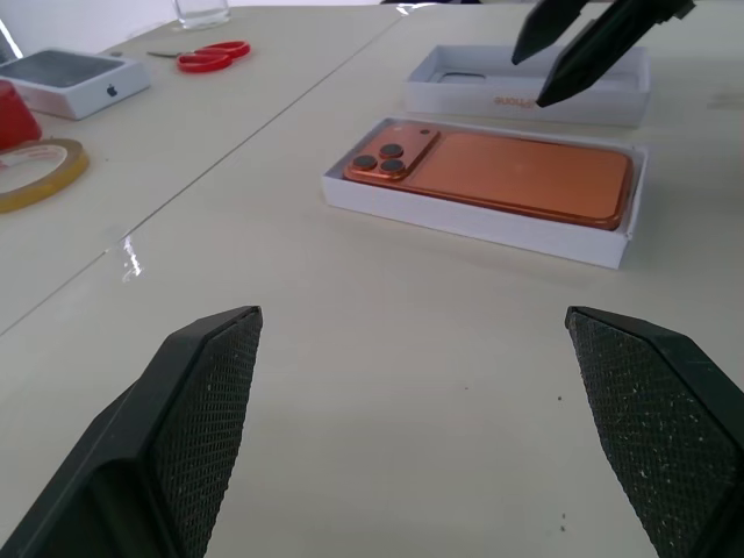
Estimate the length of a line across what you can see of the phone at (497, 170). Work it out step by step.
Physical size ≈ 15.7 cm
Edge pixels: (361, 147), (627, 193)
Size in pixels = √((627 − 361)² + (193 − 147)²) = 270 px
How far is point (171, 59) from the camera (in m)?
0.57
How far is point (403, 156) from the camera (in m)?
0.28
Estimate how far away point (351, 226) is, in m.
0.28
